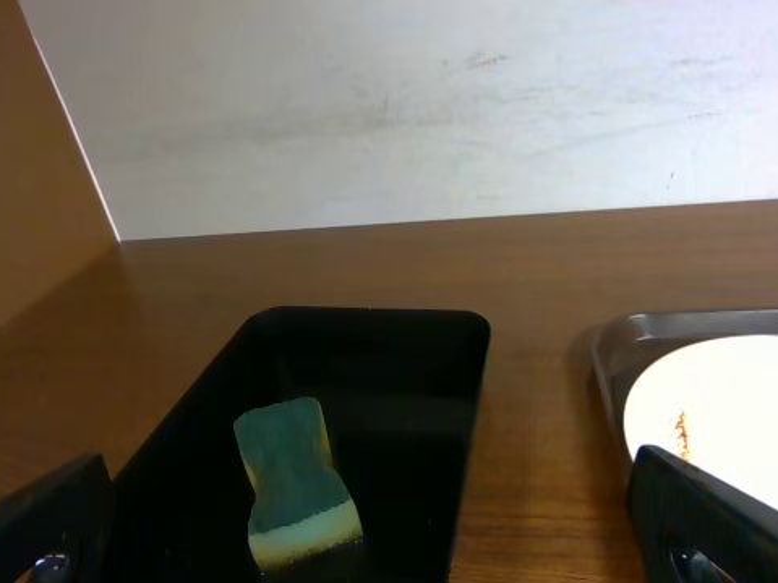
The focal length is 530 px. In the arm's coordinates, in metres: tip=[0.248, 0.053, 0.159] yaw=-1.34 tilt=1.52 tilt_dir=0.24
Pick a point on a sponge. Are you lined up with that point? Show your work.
Sponge: pixel (295, 485)
Going straight down, the gripper lands: below the image
Error right in the image: about -0.063 m
Error up in the image: about 0.125 m
Image right, in the arm's axes = (cos(yaw), sin(yaw)) = (cos(-1.34), sin(-1.34)) = (0.229, -0.973)
Image up, in the arm's axes = (-sin(yaw), cos(yaw)) = (0.973, 0.229)
Move = error right * image right + error up * image up = -0.063 * (0.229, -0.973) + 0.125 * (0.973, 0.229) = (0.107, 0.090) m
Goal = tip + move = (0.248, 0.053) + (0.107, 0.090) = (0.355, 0.143) m
Distance to move = sqrt(0.107^2 + 0.090^2) = 0.140 m
Lined up (within 0.02 m)? 0.140 >= 0.02, so no
